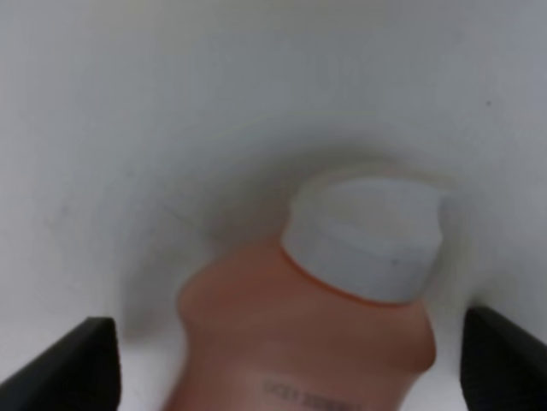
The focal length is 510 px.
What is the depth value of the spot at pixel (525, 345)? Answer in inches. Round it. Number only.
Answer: 4
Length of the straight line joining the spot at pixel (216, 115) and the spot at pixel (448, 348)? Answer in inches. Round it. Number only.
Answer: 3
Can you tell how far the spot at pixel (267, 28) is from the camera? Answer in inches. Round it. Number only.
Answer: 4
